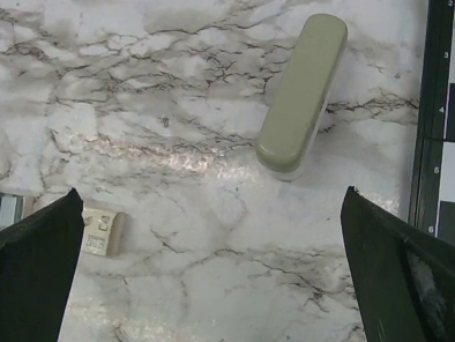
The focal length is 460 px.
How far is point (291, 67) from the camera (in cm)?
27.6
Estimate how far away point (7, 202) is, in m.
0.33
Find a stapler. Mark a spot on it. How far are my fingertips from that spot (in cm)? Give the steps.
Where the fingertips would meet: pixel (210, 208), depth ≈ 14.9 cm
Stapler: pixel (301, 96), depth ≈ 26.9 cm
Ahead = object depth - fingertip depth = 26.9 - 14.9 = 12.0 cm
Right of the fingertips ≈ 4.9 cm
Down from the fingertips ≈ -5.0 cm
Straight-line distance = √(ahead² + right² + down²) = √(12.0² + 4.9² + (-5.0)²) = 13.9 cm
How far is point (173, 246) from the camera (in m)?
0.32
